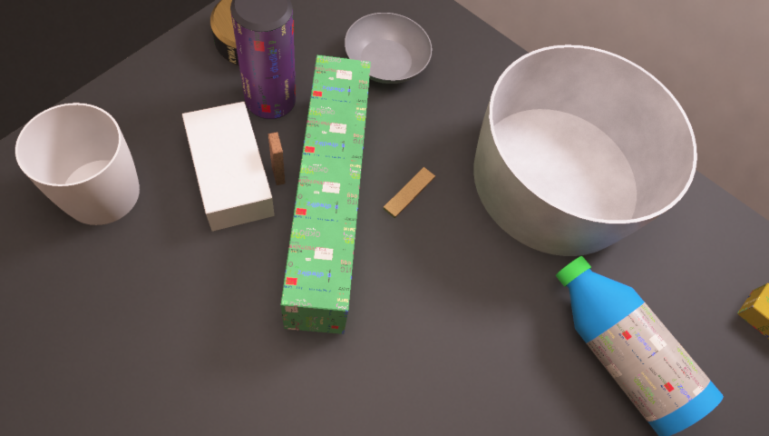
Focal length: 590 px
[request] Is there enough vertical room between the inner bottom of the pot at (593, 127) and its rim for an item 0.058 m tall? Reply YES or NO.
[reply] YES
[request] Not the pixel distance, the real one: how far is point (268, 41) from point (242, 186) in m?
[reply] 0.130 m
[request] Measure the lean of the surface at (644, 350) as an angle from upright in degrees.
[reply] 67 degrees
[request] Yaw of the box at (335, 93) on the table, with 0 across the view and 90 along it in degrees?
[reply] 87 degrees
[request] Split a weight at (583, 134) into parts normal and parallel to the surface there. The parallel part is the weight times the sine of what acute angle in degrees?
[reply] 0 degrees
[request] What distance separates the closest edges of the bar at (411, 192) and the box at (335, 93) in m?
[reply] 0.027 m
